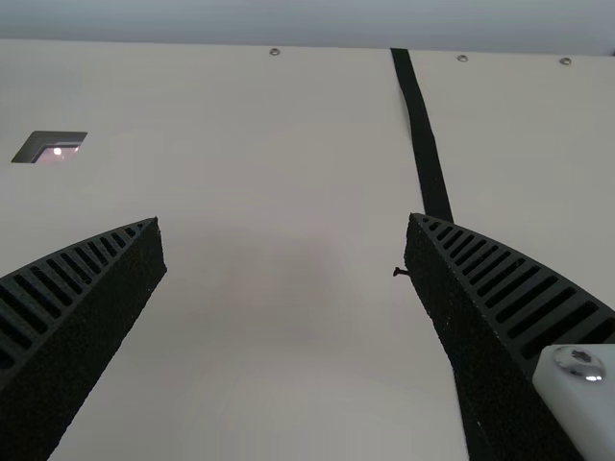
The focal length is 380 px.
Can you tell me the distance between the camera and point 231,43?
584 mm

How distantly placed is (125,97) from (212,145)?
151 millimetres

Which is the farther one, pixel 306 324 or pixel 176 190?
pixel 176 190

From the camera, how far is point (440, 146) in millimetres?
411

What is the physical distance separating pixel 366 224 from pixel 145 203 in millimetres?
210

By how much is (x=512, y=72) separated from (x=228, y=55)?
39.0 cm

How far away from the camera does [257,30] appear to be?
571mm

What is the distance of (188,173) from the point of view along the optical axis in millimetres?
384

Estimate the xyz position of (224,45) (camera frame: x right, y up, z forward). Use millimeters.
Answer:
(-122, 268, 544)

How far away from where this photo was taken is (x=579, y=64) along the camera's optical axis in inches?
20.53

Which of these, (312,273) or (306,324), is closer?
(306,324)

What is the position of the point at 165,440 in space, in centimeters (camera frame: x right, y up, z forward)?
(-9.1, -13.5, 23.9)

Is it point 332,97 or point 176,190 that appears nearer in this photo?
point 176,190

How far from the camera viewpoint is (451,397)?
25.7 centimetres

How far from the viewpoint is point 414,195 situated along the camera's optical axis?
369 mm

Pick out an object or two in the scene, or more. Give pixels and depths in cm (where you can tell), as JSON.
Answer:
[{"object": "strip", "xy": [424, 144], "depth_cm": 41.3}, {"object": "inset window", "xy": [48, 146]}]

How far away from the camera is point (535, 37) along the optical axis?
1.852ft

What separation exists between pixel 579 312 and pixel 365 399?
20.9 cm
